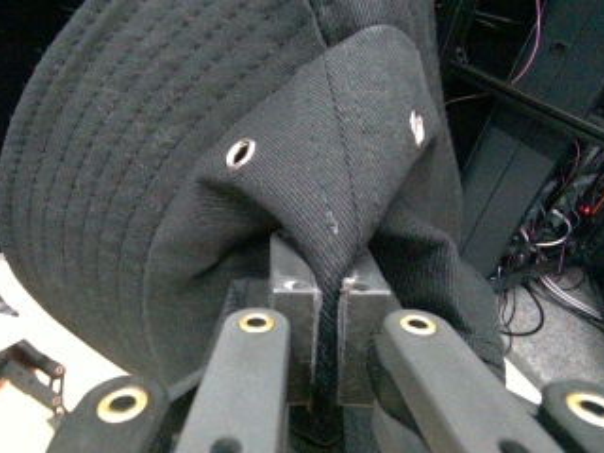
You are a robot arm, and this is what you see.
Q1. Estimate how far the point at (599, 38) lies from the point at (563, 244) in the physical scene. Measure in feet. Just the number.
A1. 2.6

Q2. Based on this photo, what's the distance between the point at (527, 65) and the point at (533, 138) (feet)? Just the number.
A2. 0.7

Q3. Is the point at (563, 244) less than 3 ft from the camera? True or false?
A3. False.

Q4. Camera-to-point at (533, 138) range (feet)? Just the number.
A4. 4.2

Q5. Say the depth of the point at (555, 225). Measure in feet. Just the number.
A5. 5.4

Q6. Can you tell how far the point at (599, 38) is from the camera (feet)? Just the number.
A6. 3.7

